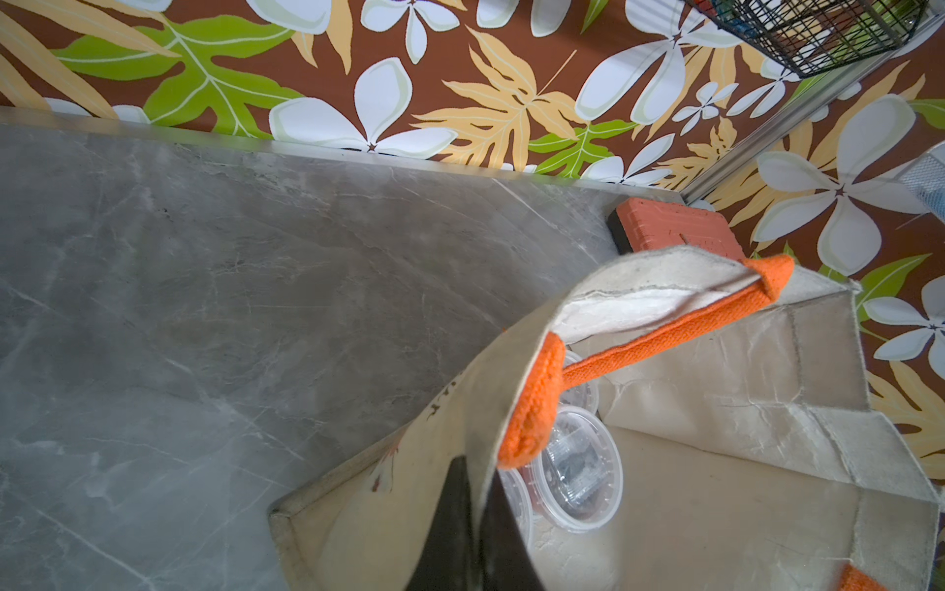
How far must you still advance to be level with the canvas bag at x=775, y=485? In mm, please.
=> 92mm from the fingertips.
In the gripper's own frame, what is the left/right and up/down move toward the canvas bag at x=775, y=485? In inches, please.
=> It's 8.7in to the right and 5.4in down.
